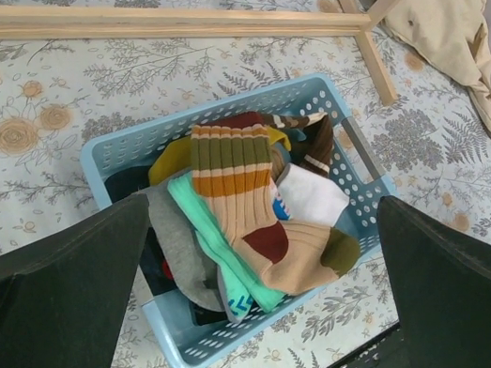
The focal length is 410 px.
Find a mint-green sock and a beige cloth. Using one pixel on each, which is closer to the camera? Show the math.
Mint-green sock: pixel (216, 248), depth ~ 36.4 cm
Beige cloth: pixel (437, 21), depth ~ 67.2 cm
Comparison: 36.4 < 67.2
Closer to the camera: mint-green sock
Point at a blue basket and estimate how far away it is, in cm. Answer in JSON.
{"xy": [271, 99], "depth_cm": 47.5}
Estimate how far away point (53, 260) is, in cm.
8.5
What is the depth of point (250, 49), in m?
0.565
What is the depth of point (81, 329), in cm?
9.7
